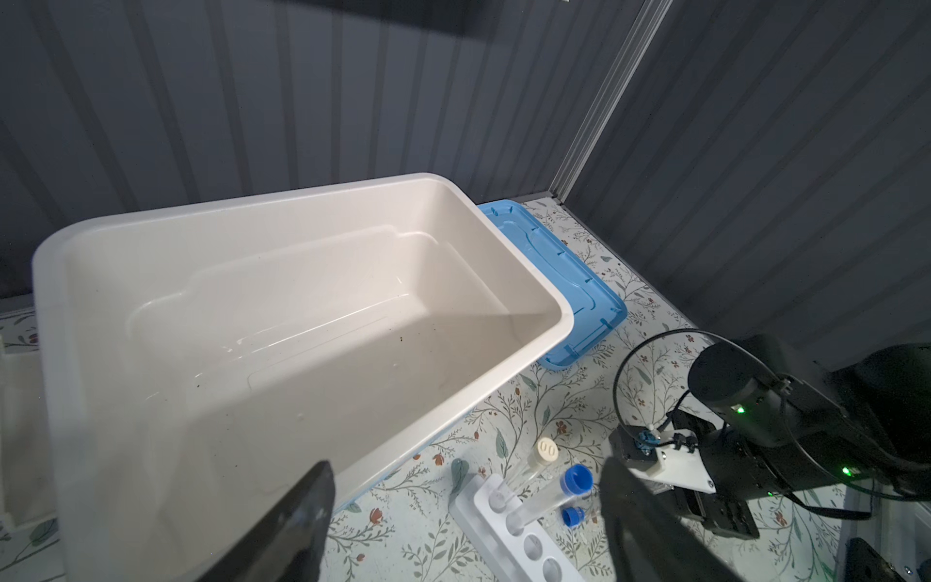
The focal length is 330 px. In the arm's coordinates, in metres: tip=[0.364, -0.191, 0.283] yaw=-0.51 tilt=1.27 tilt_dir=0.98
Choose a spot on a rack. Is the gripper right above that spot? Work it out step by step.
Rack: pixel (503, 529)
Where the gripper would land: below the picture
Offset right in the picture: about 0.095 m
Offset up in the picture: about 0.036 m
Picture right, in the arm's axes = (cos(yaw), sin(yaw)) = (cos(-0.51), sin(-0.51)) = (0.873, -0.488)
Picture up, in the arm's axes = (-sin(yaw), cos(yaw)) = (0.488, 0.873)
Move = offset right * picture right + offset up * picture up = 0.095 * (0.873, -0.488) + 0.036 * (0.488, 0.873) = (0.101, -0.015) m
New position = tip + move = (0.364, -0.191) + (0.101, -0.015) = (0.465, -0.206) m
Distance to move = sqrt(0.101^2 + (-0.015)^2) = 0.102 m
Lined up (within 0.02 m)? 0.102 >= 0.02, so no
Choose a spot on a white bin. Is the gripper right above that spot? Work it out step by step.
White bin: pixel (302, 211)
Where the gripper would land: below the picture
Offset right in the picture: about -0.128 m
Offset up in the picture: about 0.232 m
Picture right, in the arm's axes = (cos(yaw), sin(yaw)) = (cos(-0.51), sin(-0.51)) = (0.873, -0.488)
Picture up, in the arm's axes = (-sin(yaw), cos(yaw)) = (0.488, 0.873)
Move = offset right * picture right + offset up * picture up = -0.128 * (0.873, -0.488) + 0.232 * (0.488, 0.873) = (0.001, 0.265) m
New position = tip + move = (0.364, -0.191) + (0.001, 0.265) = (0.365, 0.074) m
Distance to move = sqrt(0.001^2 + 0.265^2) = 0.265 m
Lined up (within 0.02 m)? 0.265 >= 0.02, so no
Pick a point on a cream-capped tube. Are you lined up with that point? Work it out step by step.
Cream-capped tube: pixel (547, 451)
Where the gripper would land: below the picture
Offset right in the picture: about 0.087 m
Offset up in the picture: about 0.054 m
Picture right, in the arm's axes = (cos(yaw), sin(yaw)) = (cos(-0.51), sin(-0.51)) = (0.873, -0.488)
Picture up, in the arm's axes = (-sin(yaw), cos(yaw)) = (0.488, 0.873)
Move = offset right * picture right + offset up * picture up = 0.087 * (0.873, -0.488) + 0.054 * (0.488, 0.873) = (0.102, 0.005) m
New position = tip + move = (0.364, -0.191) + (0.102, 0.005) = (0.466, -0.186) m
Distance to move = sqrt(0.102^2 + 0.005^2) = 0.102 m
Lined up (within 0.02 m)? 0.102 >= 0.02, so no
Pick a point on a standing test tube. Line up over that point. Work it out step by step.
Standing test tube: pixel (554, 496)
Where the gripper would land: below the picture
Offset right in the picture: about 0.103 m
Offset up in the picture: about 0.038 m
Picture right, in the arm's axes = (cos(yaw), sin(yaw)) = (cos(-0.51), sin(-0.51)) = (0.873, -0.488)
Picture up, in the arm's axes = (-sin(yaw), cos(yaw)) = (0.488, 0.873)
Move = offset right * picture right + offset up * picture up = 0.103 * (0.873, -0.488) + 0.038 * (0.488, 0.873) = (0.108, -0.017) m
New position = tip + move = (0.364, -0.191) + (0.108, -0.017) = (0.472, -0.208) m
Distance to move = sqrt(0.108^2 + (-0.017)^2) = 0.109 m
Lined up already (within 0.02 m)? 0.109 >= 0.02, so no
